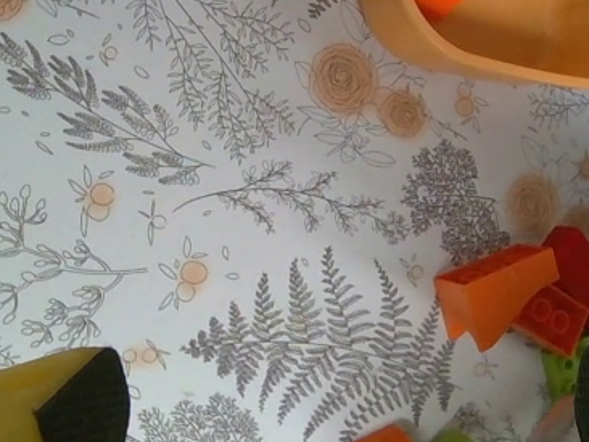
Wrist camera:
### Annotating this image, I draw a line starting at the loose legos and ending at the gripper. Does it head right or left?
left

### Seen from the wrist camera, if the arm fetches the loose legos and brings it back to the gripper's starting point, is the trip back a move to the left?
yes

